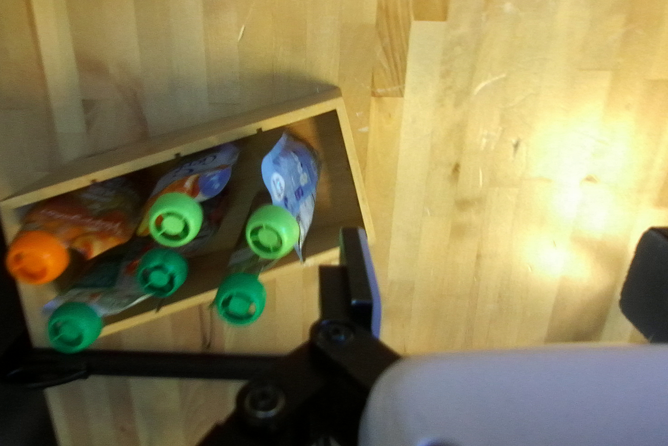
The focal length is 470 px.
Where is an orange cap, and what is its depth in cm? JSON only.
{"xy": [37, 258], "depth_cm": 29.0}
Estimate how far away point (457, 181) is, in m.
0.43
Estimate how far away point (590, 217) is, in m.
0.44
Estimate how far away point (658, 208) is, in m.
0.44
